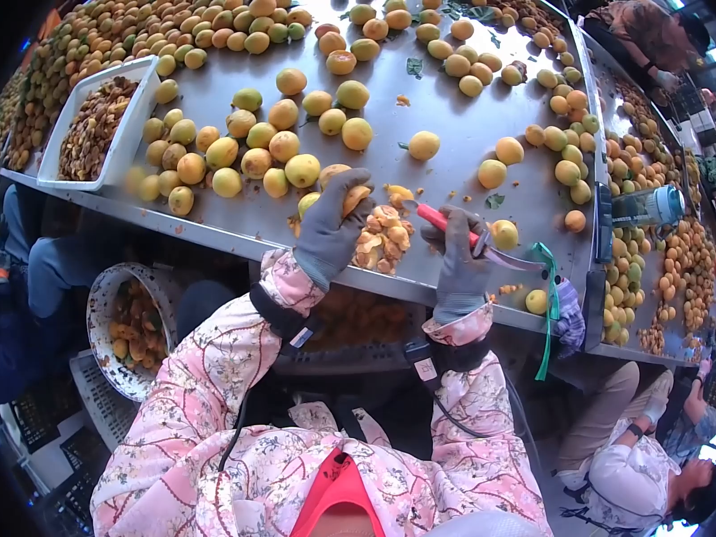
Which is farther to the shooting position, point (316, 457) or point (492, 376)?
point (492, 376)

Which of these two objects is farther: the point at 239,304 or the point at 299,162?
the point at 299,162

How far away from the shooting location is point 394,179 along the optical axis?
0.42m

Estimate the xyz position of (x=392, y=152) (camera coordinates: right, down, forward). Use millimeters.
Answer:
(52, -187, 415)

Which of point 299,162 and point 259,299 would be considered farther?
point 299,162

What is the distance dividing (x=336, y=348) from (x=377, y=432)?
27.2 cm

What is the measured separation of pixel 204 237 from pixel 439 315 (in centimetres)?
32.4

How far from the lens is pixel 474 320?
0.27 m

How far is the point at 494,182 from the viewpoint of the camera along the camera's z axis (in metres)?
0.39

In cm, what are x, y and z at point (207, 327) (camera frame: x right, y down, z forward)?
(-17.4, 6.7, 27.8)

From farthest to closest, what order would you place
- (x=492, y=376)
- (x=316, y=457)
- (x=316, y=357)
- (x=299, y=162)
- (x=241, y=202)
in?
(x=316, y=357), (x=241, y=202), (x=299, y=162), (x=492, y=376), (x=316, y=457)

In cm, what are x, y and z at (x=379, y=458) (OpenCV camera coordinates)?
(2.0, 21.5, 25.7)

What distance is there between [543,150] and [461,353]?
0.47 m

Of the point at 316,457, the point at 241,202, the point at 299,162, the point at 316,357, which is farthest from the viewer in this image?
the point at 316,357

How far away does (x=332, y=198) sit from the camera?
27.6 centimetres

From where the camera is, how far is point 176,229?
1.112 ft

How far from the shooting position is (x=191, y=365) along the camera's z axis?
24.9 cm

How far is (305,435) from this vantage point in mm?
282

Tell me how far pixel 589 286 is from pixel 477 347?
1.046ft

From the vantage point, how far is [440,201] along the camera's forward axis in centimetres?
42.0

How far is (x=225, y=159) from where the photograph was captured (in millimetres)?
360

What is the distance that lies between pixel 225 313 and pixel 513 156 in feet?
1.61

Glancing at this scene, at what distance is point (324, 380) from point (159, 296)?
0.57 metres
